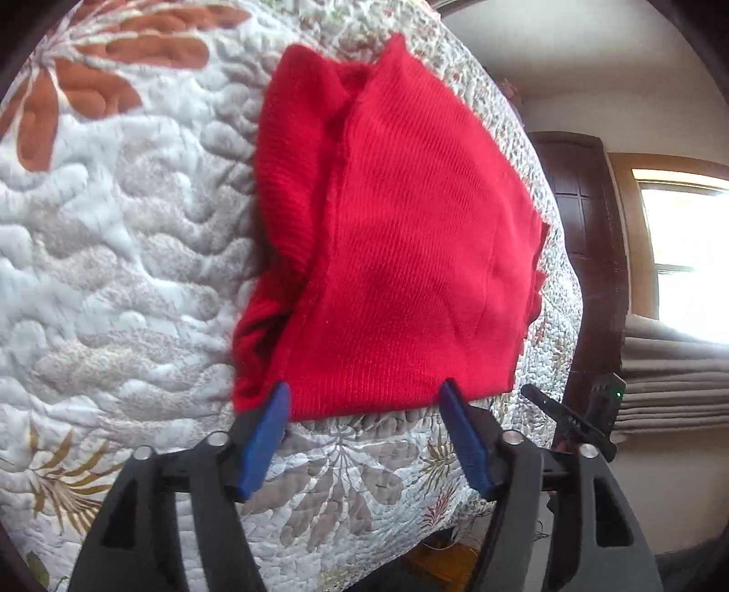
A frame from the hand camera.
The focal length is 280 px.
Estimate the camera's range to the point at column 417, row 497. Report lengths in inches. 9.8in
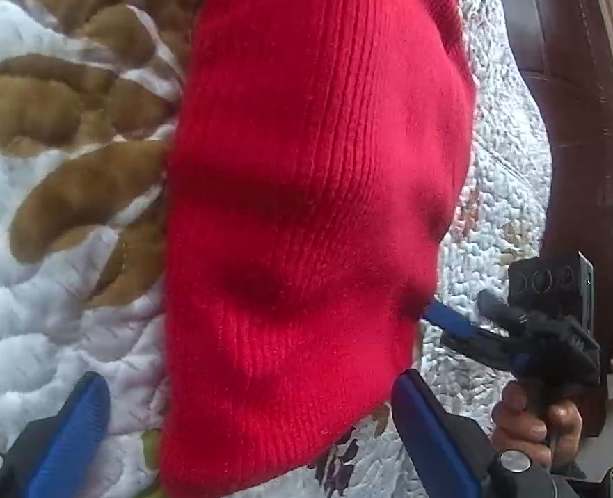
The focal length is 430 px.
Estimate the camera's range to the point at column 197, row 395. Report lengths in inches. 4.8in
